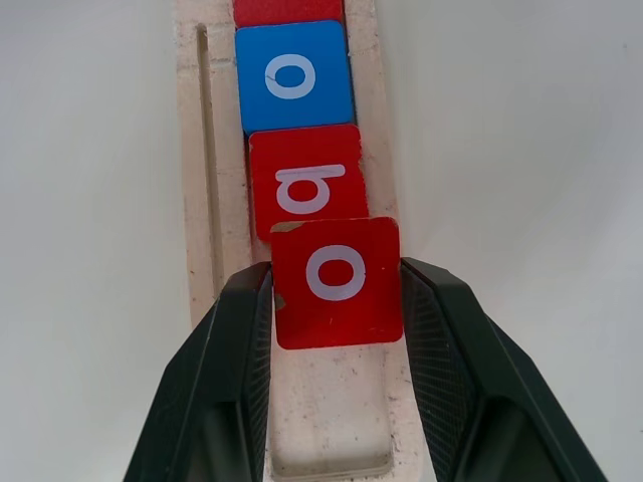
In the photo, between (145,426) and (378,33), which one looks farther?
(378,33)

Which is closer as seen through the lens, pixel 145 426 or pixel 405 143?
pixel 145 426

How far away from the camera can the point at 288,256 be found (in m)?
0.094

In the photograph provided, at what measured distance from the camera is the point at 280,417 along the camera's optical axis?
111 mm

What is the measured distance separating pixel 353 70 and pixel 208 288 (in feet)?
0.246

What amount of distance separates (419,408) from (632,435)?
0.270ft

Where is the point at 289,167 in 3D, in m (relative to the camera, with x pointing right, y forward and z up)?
(-0.007, 0.107, 0.020)

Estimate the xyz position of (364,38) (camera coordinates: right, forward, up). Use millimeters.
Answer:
(14, 115, 59)

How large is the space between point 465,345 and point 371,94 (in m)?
0.078

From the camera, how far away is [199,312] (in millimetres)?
111

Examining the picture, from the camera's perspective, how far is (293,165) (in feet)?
0.353

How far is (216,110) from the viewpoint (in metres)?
0.114

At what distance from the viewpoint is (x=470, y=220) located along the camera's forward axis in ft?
0.398

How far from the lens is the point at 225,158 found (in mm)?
113

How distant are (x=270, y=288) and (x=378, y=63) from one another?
0.072 metres

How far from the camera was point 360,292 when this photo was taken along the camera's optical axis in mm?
95

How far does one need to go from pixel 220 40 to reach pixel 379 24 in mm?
50

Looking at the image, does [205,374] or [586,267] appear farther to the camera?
[586,267]

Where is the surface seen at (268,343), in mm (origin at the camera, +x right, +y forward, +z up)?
(-10, 86, -23)

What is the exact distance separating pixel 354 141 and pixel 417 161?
2.5 centimetres

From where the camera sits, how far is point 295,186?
107 mm
